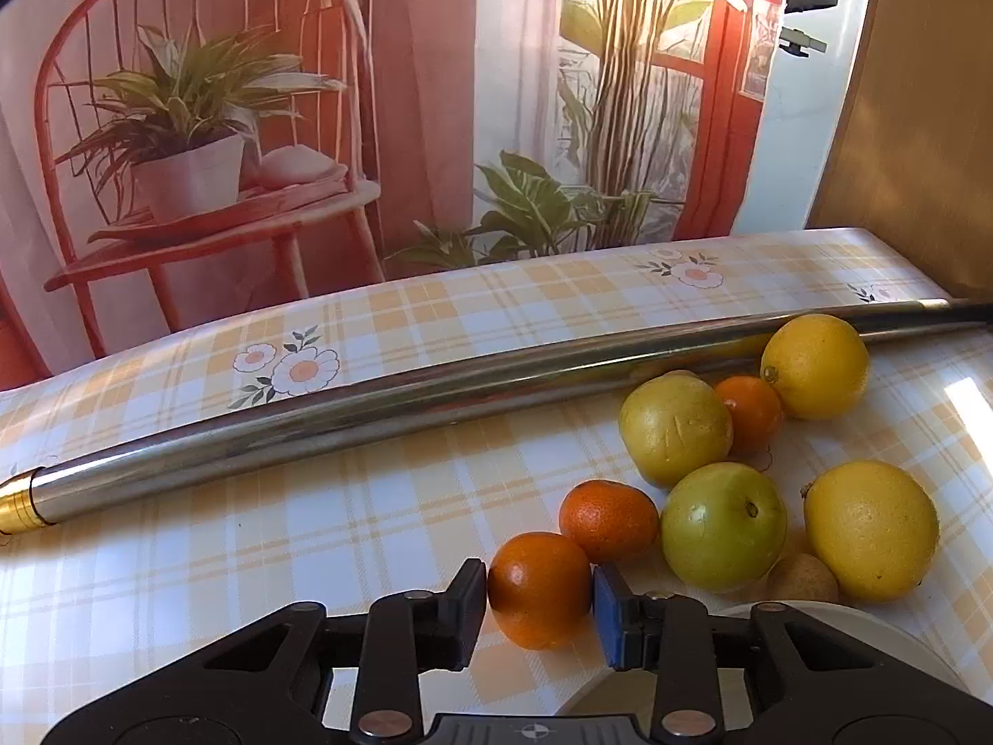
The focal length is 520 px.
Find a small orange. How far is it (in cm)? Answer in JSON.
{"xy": [539, 575], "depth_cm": 14.3}
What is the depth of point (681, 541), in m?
0.17
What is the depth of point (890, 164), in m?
0.42
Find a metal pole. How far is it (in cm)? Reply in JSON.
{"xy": [421, 399], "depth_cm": 21.5}
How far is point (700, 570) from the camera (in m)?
0.17
